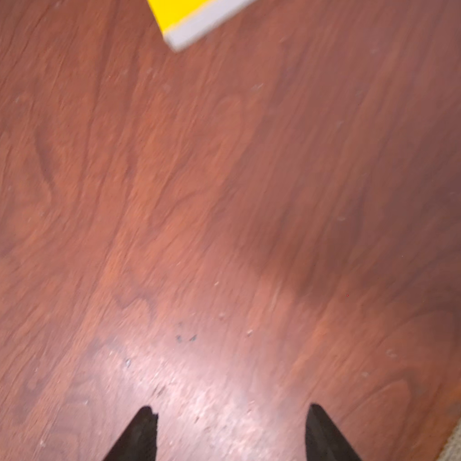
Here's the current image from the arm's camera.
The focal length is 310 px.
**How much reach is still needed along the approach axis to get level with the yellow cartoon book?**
Around 5.0 inches to go.

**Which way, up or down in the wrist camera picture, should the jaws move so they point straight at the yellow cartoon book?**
Up, in the image.

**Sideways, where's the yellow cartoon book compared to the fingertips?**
Maybe 1.0 inches left.

